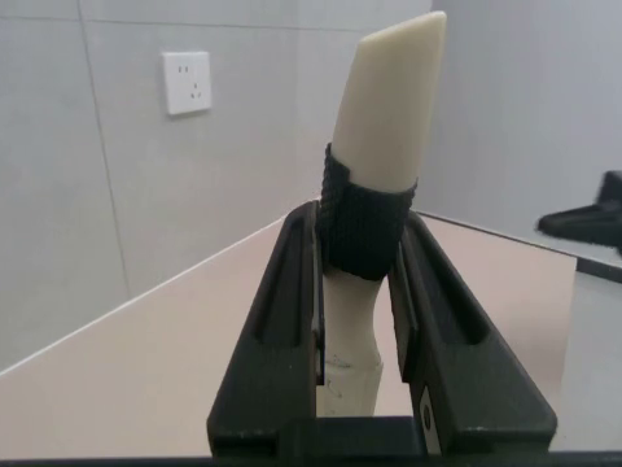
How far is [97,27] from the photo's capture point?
0.454 metres

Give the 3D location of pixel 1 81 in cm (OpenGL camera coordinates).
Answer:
(-28.9, 14.3, -39.5)

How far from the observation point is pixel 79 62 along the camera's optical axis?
0.450m

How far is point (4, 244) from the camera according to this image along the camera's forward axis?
44.2cm

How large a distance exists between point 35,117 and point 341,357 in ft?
1.491

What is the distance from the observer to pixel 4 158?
16.39 inches

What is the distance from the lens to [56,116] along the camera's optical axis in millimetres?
446

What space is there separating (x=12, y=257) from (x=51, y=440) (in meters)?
0.195

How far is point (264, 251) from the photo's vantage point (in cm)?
79.1

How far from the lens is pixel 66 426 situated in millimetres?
407

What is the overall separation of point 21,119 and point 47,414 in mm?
295

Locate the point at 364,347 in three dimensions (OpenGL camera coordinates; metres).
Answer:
(0.015, -0.031, -0.114)

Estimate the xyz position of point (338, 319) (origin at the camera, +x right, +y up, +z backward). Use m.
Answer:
(0.007, -0.022, -0.108)

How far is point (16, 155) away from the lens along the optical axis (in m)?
0.424

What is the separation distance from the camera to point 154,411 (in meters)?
0.431
